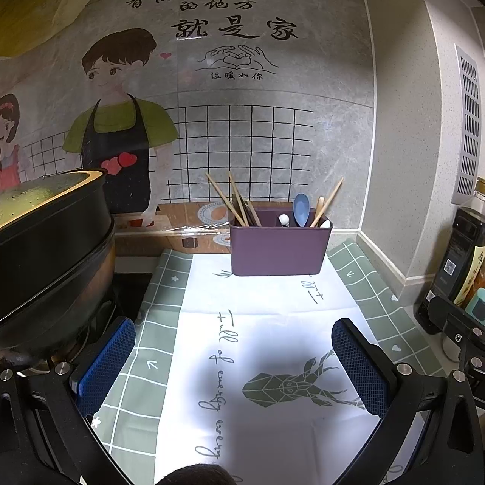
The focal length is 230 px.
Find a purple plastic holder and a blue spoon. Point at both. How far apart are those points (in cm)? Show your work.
Purple plastic holder: at (272, 248), depth ≈ 40.4 cm
Blue spoon: at (302, 202), depth ≈ 43.2 cm
Difference across the image ≈ 11.1 cm
Depth difference = 43.2 - 40.4 = 2.8 cm
Distance = √(difference across the image² + depth difference²) = √(11.1² + 2.8²) = 11.4 cm
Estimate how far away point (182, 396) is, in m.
0.23
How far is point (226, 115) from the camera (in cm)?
37.1
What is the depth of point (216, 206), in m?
0.46
